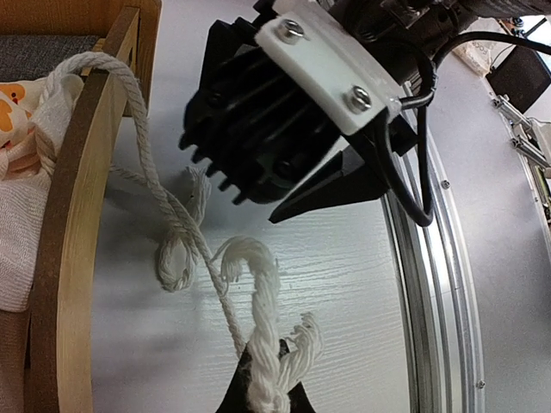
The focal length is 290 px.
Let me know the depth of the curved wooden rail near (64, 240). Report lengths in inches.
3.0in

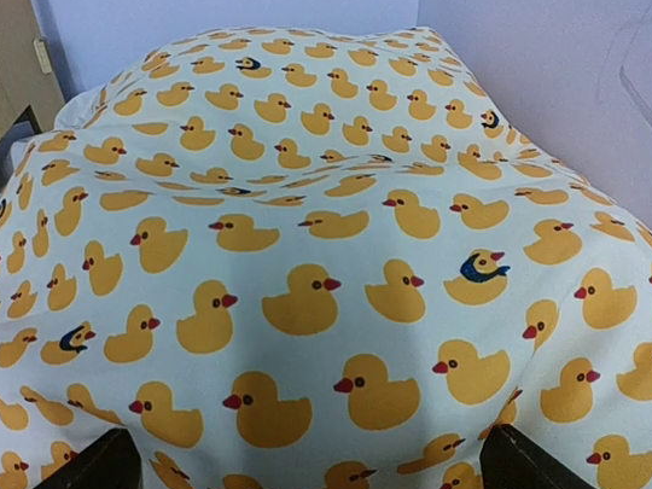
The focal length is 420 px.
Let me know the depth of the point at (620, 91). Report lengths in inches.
6.9in

